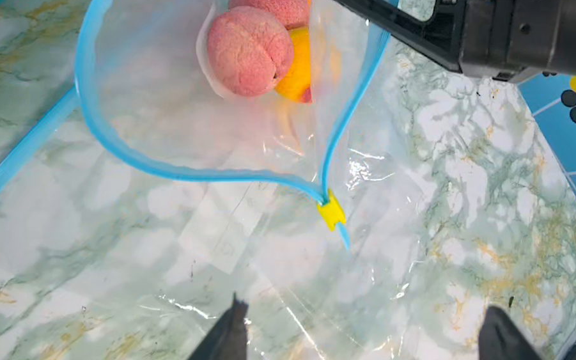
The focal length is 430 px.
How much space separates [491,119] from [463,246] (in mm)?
203

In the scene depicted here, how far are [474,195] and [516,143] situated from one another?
142 millimetres

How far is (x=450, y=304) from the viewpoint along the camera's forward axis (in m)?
0.49

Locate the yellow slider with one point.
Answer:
[330,211]

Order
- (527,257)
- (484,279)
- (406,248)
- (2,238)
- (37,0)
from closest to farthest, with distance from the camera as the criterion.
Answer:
(2,238) < (37,0) < (406,248) < (484,279) < (527,257)

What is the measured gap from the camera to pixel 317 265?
17.21 inches

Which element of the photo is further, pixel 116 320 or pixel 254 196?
pixel 254 196

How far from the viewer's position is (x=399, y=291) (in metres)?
0.47

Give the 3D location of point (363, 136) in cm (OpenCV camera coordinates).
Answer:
(9.2, -4.9, 49.6)

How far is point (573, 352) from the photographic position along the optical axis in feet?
1.77

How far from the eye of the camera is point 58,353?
1.136ft

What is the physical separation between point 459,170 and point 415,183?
82mm

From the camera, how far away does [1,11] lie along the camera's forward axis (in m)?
0.38

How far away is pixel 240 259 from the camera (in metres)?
0.41

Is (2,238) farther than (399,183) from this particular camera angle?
No

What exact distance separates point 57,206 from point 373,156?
30.4 cm

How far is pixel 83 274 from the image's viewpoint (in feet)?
1.18

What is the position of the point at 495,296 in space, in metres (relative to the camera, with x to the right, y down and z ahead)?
(0.254, 0.129, 0.522)
